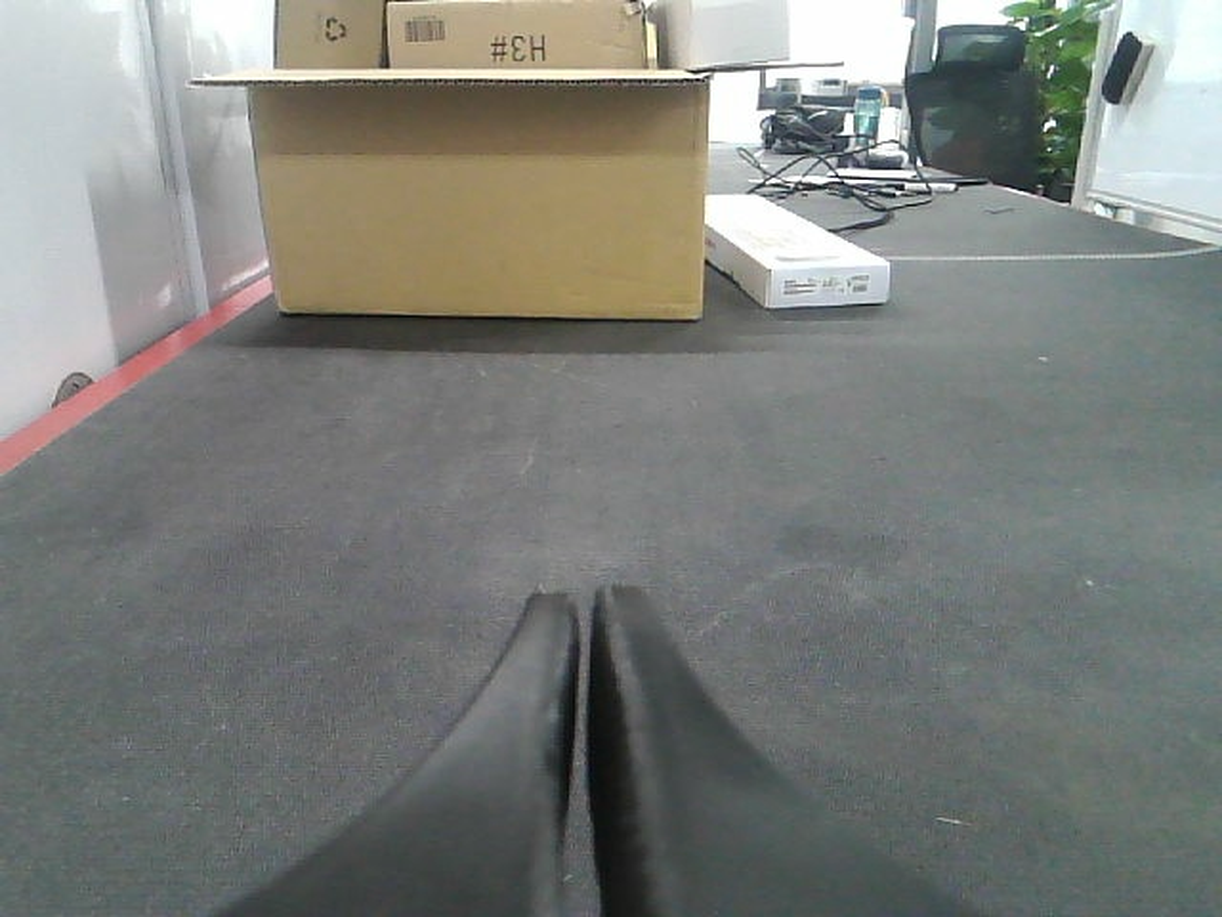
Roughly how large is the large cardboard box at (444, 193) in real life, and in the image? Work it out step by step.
True size ≈ 43.9 cm
Opposite edges: (259, 192), (702, 195)
Size in the image = √((702 − 259)² + (195 − 192)²) = 443 px
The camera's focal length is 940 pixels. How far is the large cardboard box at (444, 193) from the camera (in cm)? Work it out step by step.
Distance from the camera = focal length × true size / size in the image = 940 × 43.9 / 443 = 93.2 cm
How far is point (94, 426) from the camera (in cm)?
69.8
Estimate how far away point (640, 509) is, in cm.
56.3
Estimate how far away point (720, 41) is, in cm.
82.0
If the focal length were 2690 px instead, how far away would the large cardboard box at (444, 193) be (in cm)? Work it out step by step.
Distance from the camera = focal length × true size / size in the image = 2690 × 43.9 / 443 = 266.6 cm
